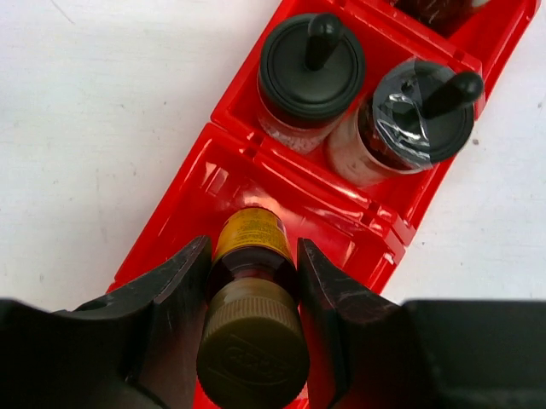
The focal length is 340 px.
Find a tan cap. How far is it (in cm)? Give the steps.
Position in the image: (252, 357)
Endpoints: (201, 343), (304, 343)
Size in the image = 304 − 201 = 103 px
Physical size ≈ 2.7 cm
Depth = focal length × physical size ÷ size in the image = 340 × 2.7 ÷ 103 = 8.9 cm
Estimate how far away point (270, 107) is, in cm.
20.3
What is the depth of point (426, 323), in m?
0.034
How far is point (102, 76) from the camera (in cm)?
29.4
